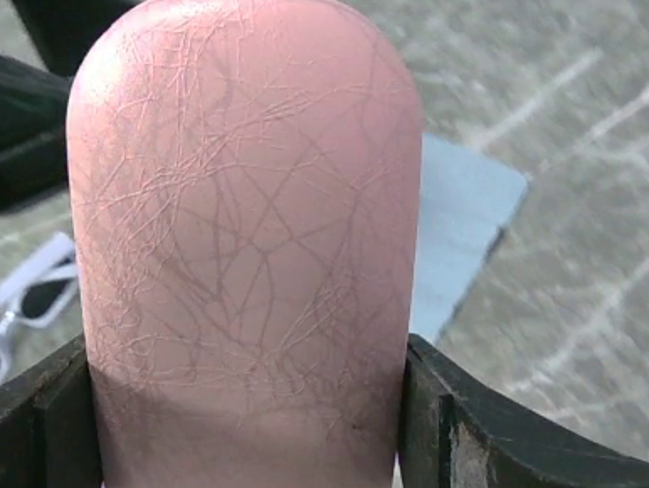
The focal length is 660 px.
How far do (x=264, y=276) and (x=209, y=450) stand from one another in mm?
35

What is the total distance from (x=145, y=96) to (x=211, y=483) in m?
0.070

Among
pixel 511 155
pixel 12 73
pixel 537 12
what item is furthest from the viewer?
pixel 537 12

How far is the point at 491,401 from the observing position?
0.100 meters

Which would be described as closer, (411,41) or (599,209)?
(599,209)

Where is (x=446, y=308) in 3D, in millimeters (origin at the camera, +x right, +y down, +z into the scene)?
(64, 34, 352)

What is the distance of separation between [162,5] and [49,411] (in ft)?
0.219

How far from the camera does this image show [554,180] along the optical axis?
36.2 cm

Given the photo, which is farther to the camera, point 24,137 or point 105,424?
point 24,137

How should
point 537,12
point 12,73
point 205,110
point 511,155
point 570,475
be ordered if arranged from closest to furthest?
point 570,475, point 205,110, point 12,73, point 511,155, point 537,12

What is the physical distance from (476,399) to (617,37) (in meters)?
0.347

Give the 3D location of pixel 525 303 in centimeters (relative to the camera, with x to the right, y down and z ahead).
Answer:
(10.1, 3.0, 34.1)

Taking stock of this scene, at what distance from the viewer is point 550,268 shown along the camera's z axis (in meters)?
0.344

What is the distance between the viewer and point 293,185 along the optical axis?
0.106 meters

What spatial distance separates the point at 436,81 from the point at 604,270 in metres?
0.152

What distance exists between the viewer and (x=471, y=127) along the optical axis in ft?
1.283

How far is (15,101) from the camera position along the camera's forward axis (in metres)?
0.233

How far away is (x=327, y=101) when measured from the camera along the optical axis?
10.4 centimetres

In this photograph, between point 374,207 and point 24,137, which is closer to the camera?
point 374,207

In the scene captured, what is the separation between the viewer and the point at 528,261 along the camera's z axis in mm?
349

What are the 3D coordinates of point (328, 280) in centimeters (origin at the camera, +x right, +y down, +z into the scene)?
(0.1, 0.6, 11.1)

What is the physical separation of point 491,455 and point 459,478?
0.54 inches

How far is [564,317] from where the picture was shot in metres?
0.333
